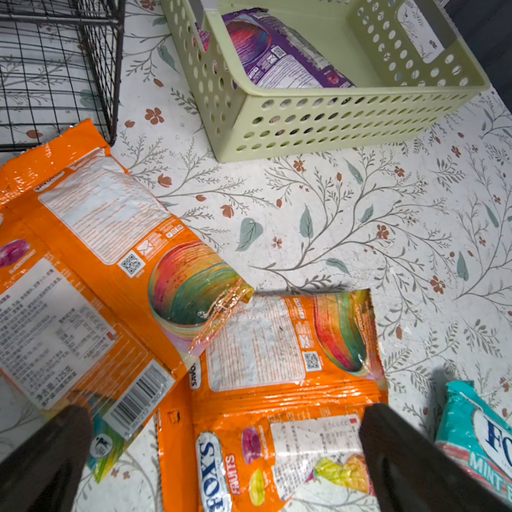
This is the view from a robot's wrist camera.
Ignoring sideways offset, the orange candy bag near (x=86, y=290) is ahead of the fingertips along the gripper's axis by 0.073 meters.
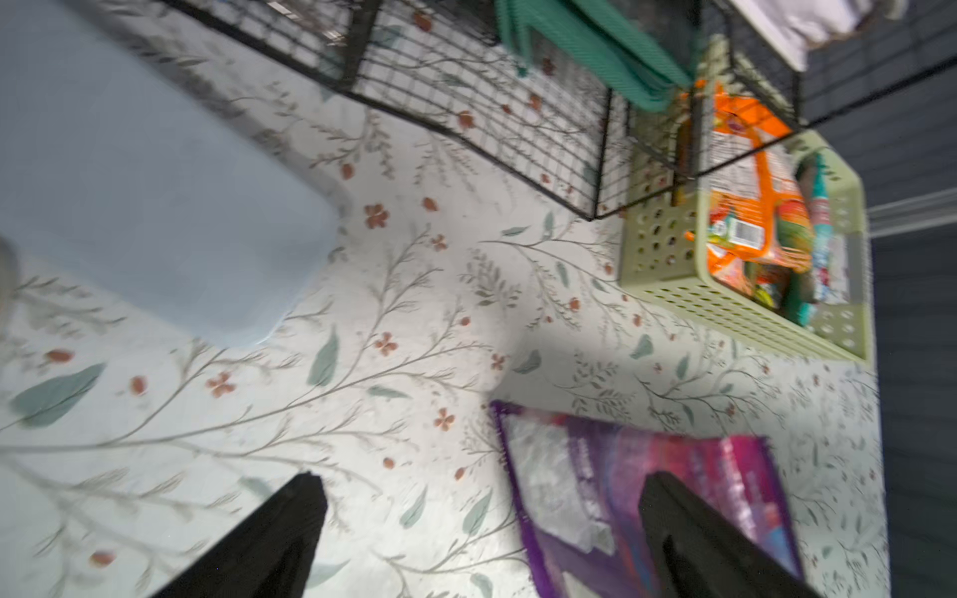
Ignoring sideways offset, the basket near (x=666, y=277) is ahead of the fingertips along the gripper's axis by 0.183 meters.
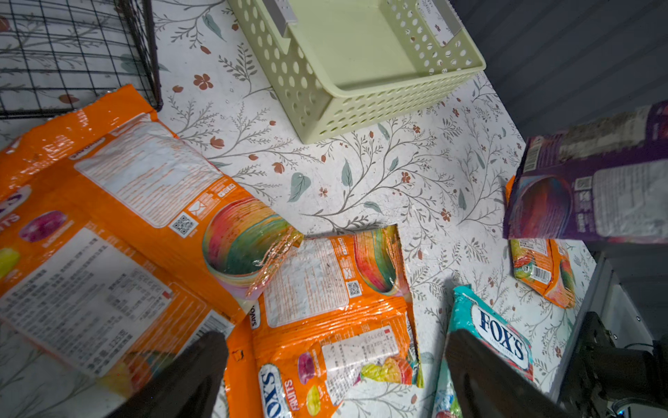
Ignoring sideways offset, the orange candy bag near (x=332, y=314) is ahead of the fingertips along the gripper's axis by 0.061 meters.
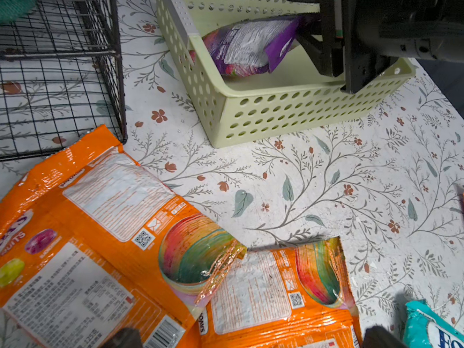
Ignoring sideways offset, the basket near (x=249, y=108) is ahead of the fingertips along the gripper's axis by 0.169 meters.
